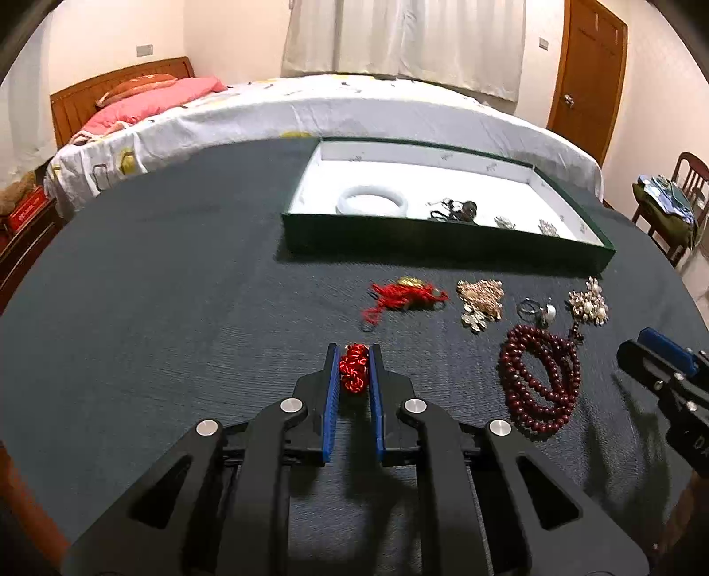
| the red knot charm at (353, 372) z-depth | 4.4 inches |
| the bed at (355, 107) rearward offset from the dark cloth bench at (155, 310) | 13.1 inches |
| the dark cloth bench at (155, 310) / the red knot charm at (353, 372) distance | 6.0 inches |
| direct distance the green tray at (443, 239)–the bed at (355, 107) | 18.3 inches |
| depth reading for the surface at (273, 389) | 5.1 inches |
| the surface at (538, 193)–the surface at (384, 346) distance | 13.7 inches |
